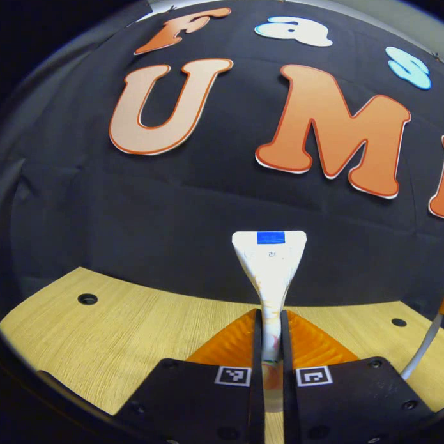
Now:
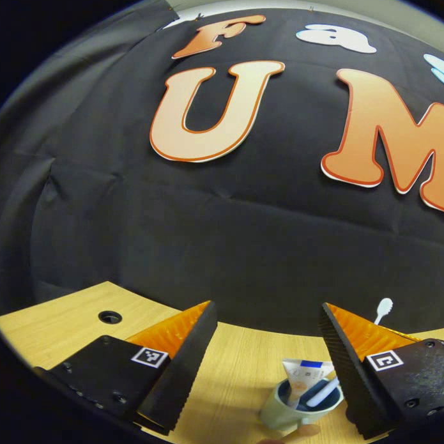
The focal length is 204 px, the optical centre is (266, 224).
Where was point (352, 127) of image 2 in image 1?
[286, 120]
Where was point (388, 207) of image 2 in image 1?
[317, 191]
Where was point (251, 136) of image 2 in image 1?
[197, 130]
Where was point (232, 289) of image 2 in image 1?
[186, 264]
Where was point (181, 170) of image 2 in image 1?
[137, 161]
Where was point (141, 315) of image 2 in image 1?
[113, 294]
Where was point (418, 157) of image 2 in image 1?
[348, 146]
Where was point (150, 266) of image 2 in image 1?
[116, 249]
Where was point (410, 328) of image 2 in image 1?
[353, 299]
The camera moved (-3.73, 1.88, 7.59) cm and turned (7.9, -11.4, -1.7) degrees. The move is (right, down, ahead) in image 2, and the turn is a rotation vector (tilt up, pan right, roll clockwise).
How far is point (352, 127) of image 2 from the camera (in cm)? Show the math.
Same point in image 1: (286, 120)
Lens distortion: too large to triangulate
Estimated depth ≈ 35.7 cm
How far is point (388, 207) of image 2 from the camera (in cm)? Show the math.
Same point in image 1: (317, 191)
Lens distortion: too large to triangulate
Estimated depth ≈ 36.2 cm
